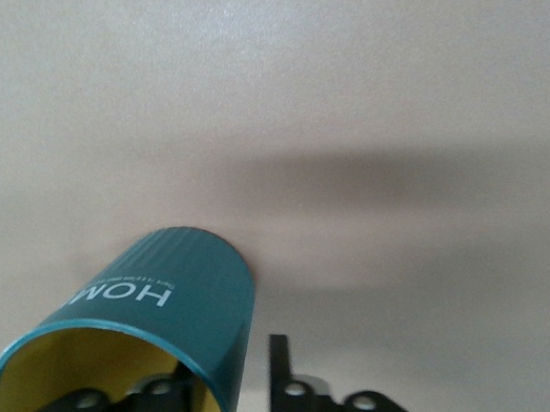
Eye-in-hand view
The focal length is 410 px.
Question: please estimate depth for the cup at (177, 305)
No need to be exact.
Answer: 14 centimeters or so.

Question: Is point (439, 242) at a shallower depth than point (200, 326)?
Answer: no

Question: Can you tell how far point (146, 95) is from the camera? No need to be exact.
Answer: About 20 centimeters from the camera.

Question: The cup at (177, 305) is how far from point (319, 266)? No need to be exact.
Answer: Looks like 9 centimeters.

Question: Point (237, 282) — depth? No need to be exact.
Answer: Close to 19 centimeters.

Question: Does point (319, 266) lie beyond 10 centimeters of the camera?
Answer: yes

